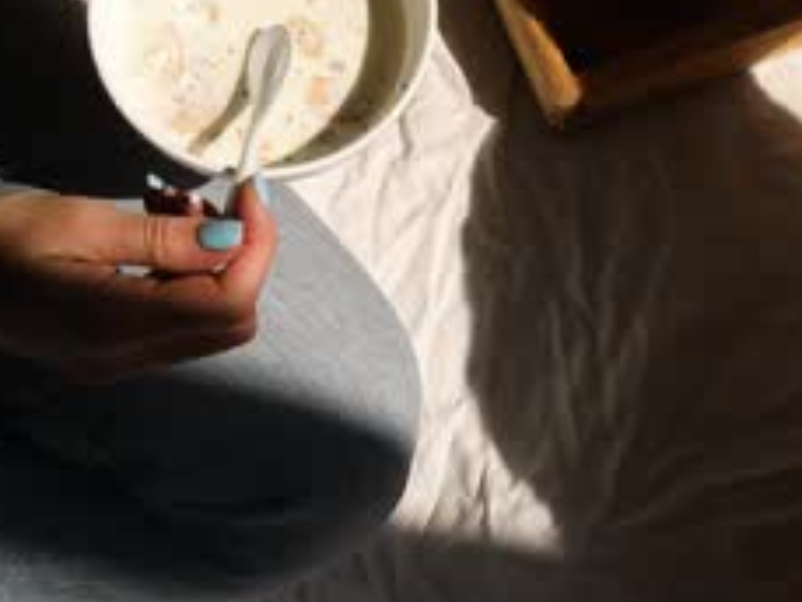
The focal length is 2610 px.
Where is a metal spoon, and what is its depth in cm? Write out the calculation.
Position in the image: (260, 89)
Edges: (243, 180), (274, 26)
Apparent size = sqrt((274 - 243)^2 + (180 - 26)^2) = 157 px
True size: about 6.8 cm
Depth = focal length * true size / apparent size = 2610 * 6.8 / 157 = 113.0 cm
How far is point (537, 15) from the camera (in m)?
1.32
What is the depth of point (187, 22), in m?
1.15
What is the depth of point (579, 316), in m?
1.35
